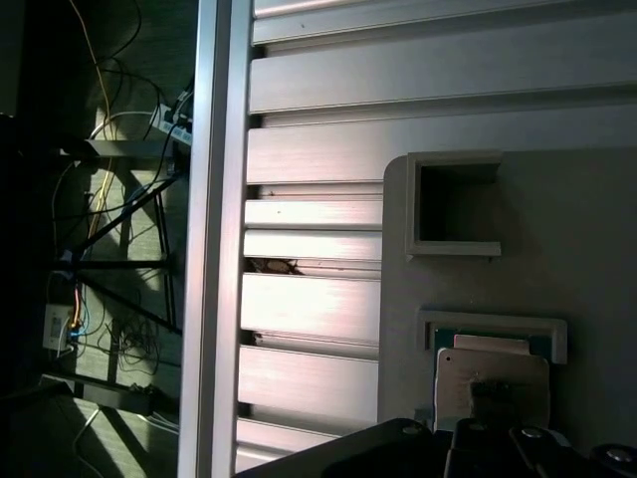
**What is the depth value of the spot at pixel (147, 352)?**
1.293 m

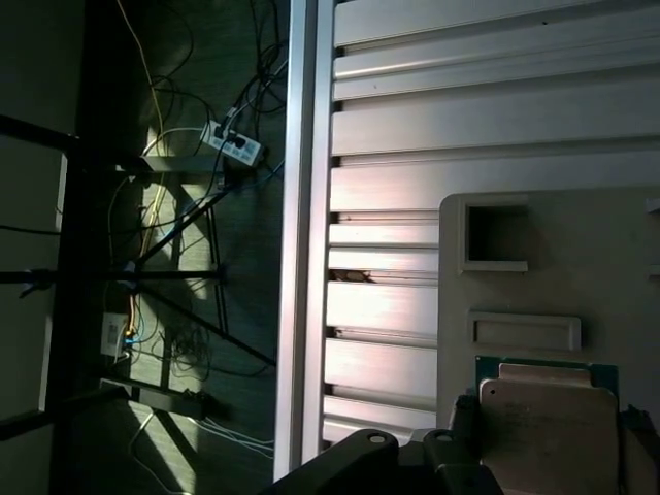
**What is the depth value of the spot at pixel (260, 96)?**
1.132 m

